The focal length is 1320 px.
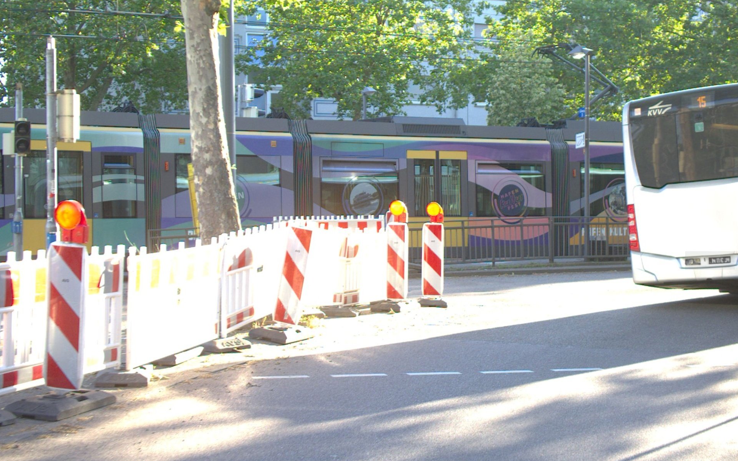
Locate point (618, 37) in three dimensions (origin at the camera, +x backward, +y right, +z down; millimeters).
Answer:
(-49908, 9430, -7219)

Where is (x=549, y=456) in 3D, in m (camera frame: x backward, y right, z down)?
(-8.20, 1.12, 1.39)

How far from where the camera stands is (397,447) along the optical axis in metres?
8.46

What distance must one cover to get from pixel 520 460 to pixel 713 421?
7.31ft

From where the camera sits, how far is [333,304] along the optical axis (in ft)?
52.7

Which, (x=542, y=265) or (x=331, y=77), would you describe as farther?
(x=331, y=77)

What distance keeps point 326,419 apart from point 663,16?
4424 cm

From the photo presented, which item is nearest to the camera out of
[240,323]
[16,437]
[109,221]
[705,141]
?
[16,437]

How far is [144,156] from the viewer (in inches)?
1011

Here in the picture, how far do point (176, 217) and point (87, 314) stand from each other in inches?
662

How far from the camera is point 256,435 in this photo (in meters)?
8.77

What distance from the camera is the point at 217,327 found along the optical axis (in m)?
12.4

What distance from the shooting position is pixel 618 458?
26.8 feet

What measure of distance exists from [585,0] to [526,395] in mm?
41427

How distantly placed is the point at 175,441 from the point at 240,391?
7.26 ft

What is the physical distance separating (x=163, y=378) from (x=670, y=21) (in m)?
49.9

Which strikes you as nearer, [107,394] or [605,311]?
[107,394]

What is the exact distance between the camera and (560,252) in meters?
27.1

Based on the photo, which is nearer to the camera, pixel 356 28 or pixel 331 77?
pixel 331 77

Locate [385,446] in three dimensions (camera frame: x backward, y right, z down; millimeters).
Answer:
(-8450, 105, 1373)

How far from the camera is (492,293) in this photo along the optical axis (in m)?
22.2

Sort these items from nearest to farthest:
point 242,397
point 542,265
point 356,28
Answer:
point 242,397 < point 542,265 < point 356,28

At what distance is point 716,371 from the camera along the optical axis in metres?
12.4
